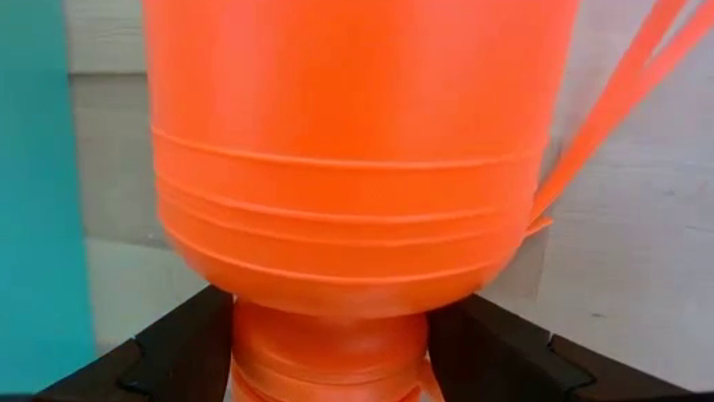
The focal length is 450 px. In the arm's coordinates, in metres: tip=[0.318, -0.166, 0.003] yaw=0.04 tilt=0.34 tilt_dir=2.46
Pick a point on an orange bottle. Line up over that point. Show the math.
Orange bottle: pixel (354, 96)
Spot straight below the gripper: (338, 307)
Gap right in the image ≈ 0.009 m
Gap up in the image ≈ 0.044 m
Image right, in the arm's axes = (cos(yaw), sin(yaw)) = (cos(0.04), sin(0.04)) = (0.999, 0.040)
Image up, in the arm's axes = (-sin(yaw), cos(yaw)) = (-0.040, 0.999)
Move = gap right · image right + gap up · image up = 0.009 · (0.999, 0.040) + 0.044 · (-0.040, 0.999) = (0.007, 0.044) m
Target = tip + move = (0.318, -0.166) + (0.007, 0.044) = (0.325, -0.122) m
Length of the move = √(0.007² + 0.044²) = 0.045 m
Already lined up (within 0.02 m)? 0.045 ≥ 0.02, so no
